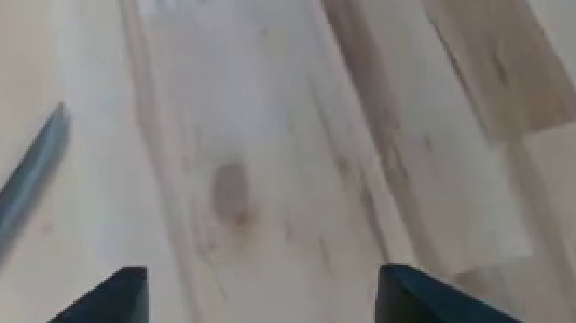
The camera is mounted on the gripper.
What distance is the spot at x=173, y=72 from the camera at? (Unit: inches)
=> 13.2 in.
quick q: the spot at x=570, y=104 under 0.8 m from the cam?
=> Yes.
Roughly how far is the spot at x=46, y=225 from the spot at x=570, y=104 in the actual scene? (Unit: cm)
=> 23.3 cm.
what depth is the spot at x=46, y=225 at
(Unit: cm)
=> 30.4 cm.
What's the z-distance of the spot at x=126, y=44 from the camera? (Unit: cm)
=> 34.5 cm.
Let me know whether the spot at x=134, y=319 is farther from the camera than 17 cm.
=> No.
